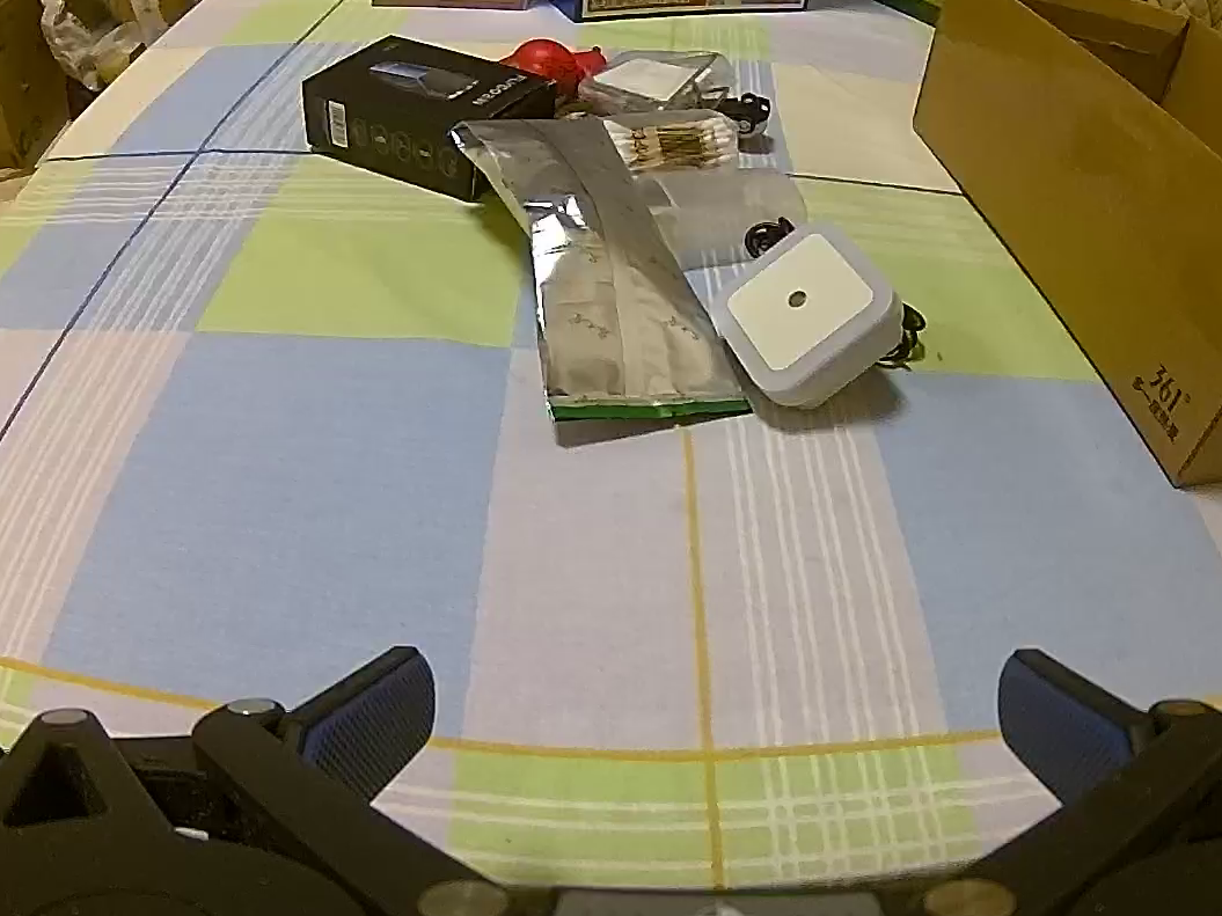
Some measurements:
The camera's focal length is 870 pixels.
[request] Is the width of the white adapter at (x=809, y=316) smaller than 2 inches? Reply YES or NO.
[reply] NO
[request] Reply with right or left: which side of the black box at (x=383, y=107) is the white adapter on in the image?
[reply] right
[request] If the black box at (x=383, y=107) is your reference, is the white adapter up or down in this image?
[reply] down
